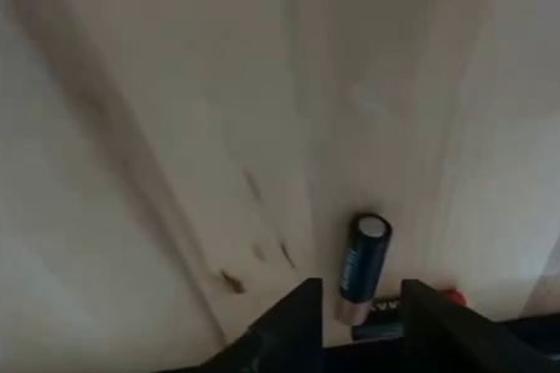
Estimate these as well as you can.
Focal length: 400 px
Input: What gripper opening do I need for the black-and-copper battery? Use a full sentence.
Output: Measured across, the black-and-copper battery comes to 1.2 centimetres.
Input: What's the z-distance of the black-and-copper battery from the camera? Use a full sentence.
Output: The picture puts the black-and-copper battery at a depth of 12.5 centimetres.
